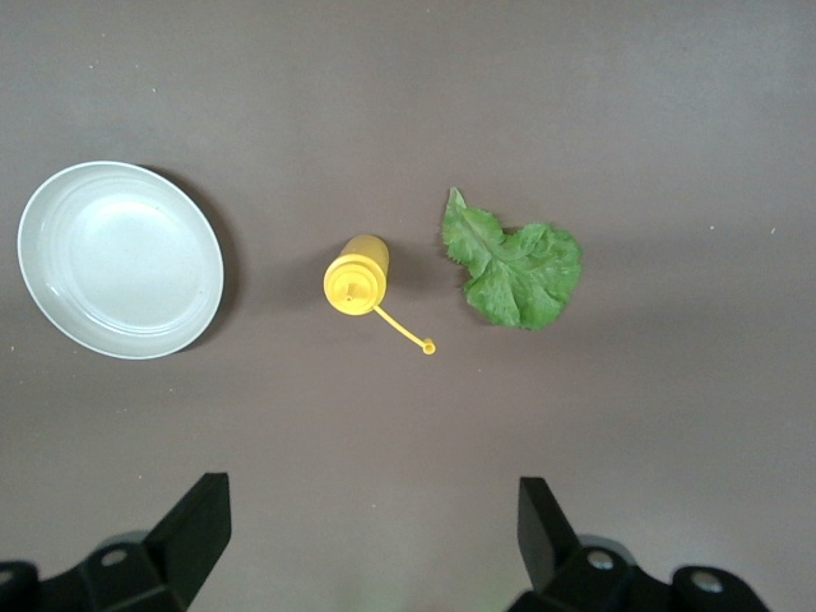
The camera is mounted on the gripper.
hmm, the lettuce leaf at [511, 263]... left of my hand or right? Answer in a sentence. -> It's right for the lettuce leaf at [511, 263].
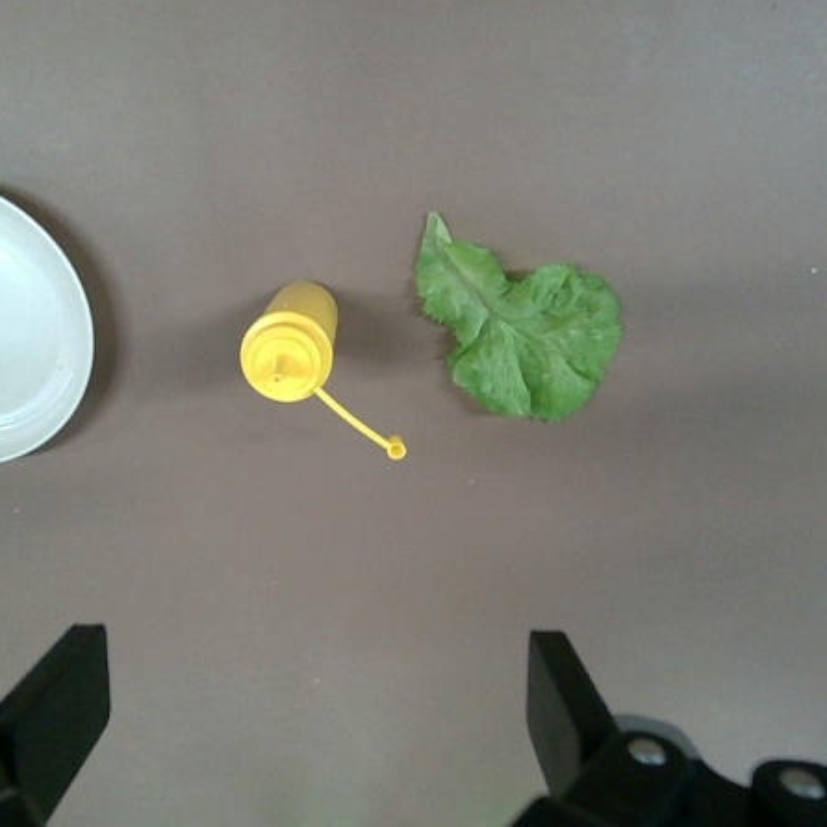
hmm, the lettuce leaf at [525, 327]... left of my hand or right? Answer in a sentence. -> It's right for the lettuce leaf at [525, 327].
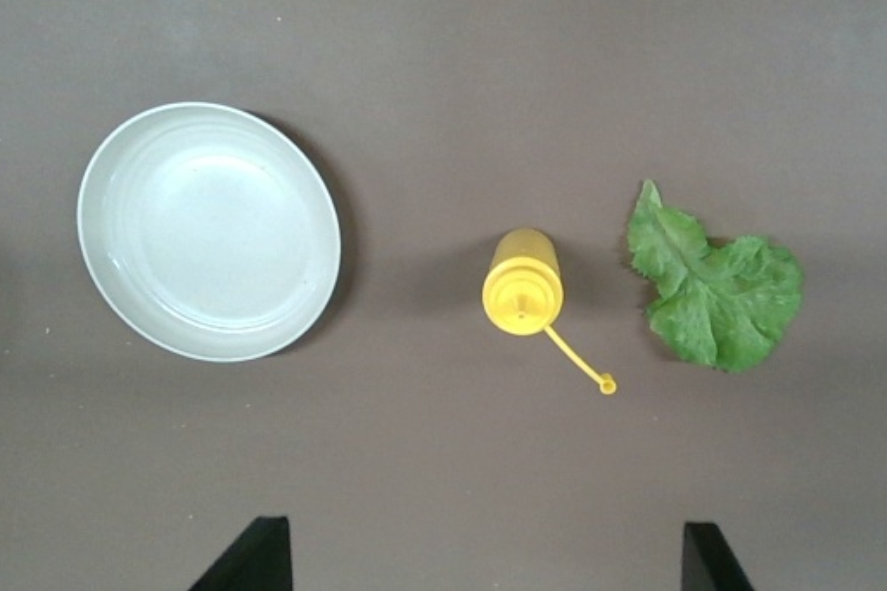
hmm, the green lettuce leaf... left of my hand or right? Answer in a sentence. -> It's right for the green lettuce leaf.
